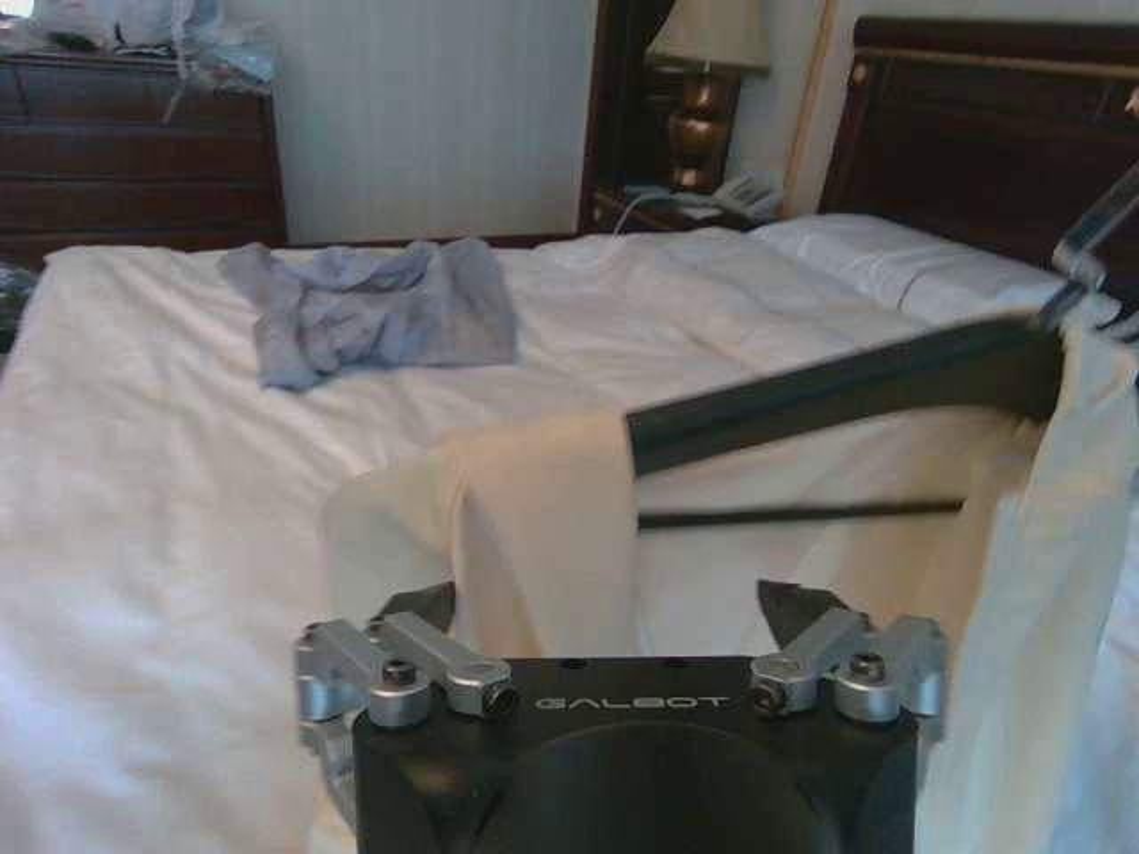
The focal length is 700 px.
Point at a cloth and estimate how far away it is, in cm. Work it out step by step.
Pixel: (429, 303)
Opposite edges: (260, 317), (511, 310)
Size in the image = sqrt((511 - 260)^2 + (317 - 310)^2) = 251 px
Physical size: about 42.5 cm
Distance = focal length * physical size / size in the image = 700 * 42.5 / 251 = 118.5 cm
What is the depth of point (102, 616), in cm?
58.8
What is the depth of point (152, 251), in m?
1.389
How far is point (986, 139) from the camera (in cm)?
180.1
